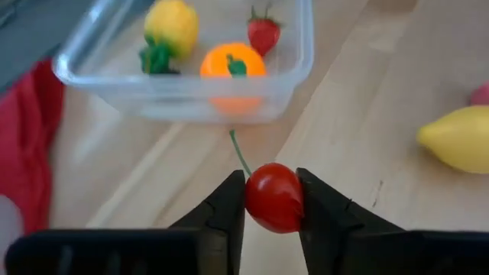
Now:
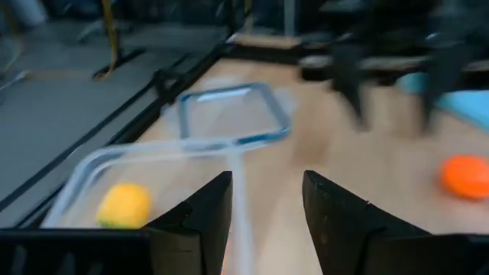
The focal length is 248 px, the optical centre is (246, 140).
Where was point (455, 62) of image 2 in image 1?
out of view
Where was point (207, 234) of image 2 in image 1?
on the gripper
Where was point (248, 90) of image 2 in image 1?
out of view
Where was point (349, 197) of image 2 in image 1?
on the gripper
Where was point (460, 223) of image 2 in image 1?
out of view
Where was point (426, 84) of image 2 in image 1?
moved
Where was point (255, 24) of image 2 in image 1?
out of view
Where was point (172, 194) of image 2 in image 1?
[222, 28]
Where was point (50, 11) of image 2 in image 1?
out of view
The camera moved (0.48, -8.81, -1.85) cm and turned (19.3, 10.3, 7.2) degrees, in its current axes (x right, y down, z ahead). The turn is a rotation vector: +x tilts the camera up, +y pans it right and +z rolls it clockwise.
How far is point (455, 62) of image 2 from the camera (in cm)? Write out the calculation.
Match in image 1: out of view, so can't triangulate
Depth: about 19.8 cm
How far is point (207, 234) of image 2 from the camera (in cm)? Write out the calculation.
Match in image 1: it moves with the camera, so can't triangulate
Depth: about 6.5 cm
